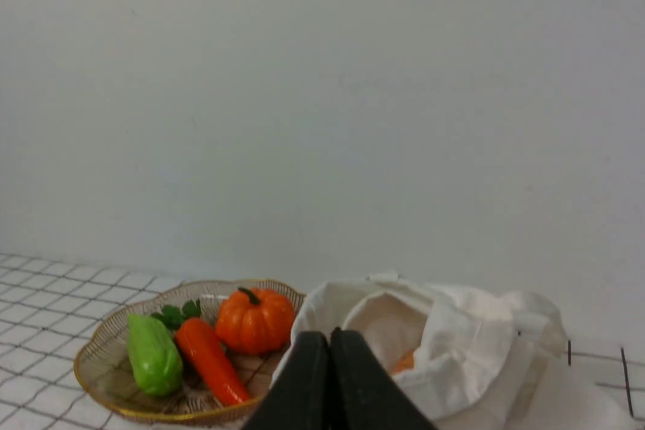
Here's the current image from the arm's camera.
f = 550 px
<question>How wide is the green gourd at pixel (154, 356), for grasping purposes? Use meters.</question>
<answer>0.042</answer>
